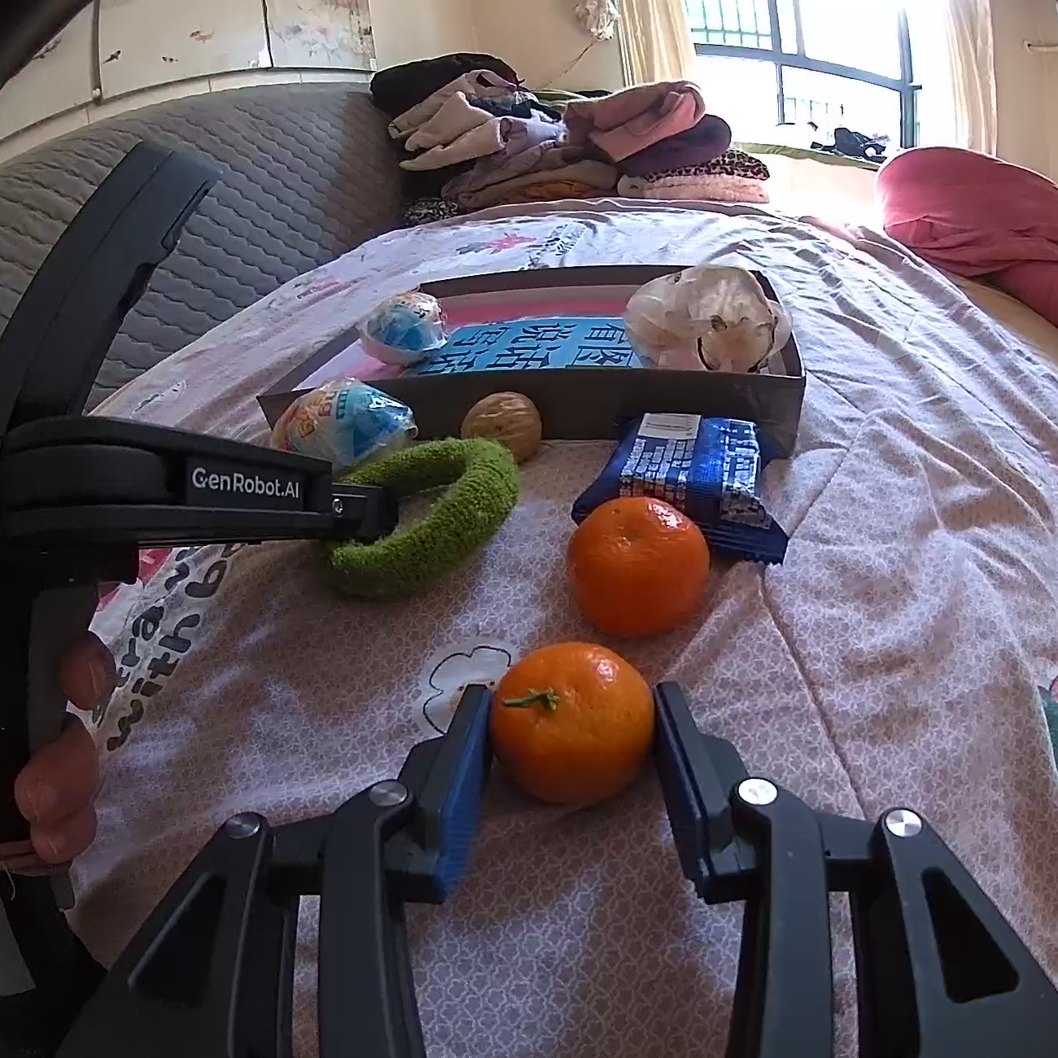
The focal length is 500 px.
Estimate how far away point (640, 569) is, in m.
0.13
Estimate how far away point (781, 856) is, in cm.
6.1
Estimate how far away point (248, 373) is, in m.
0.38
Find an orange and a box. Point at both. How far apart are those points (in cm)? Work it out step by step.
Orange: pixel (572, 718), depth ≈ 10.1 cm
Box: pixel (581, 402), depth ≈ 20.6 cm
Difference in the image plane ≈ 10.3 cm
Depth difference = 20.6 - 10.1 = 10.5 cm
Total distance = √(difference in the image plane² + depth difference²) = √(10.3² + 10.5²) = 14.7 cm
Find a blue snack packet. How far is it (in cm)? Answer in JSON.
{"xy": [699, 465], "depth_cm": 15.6}
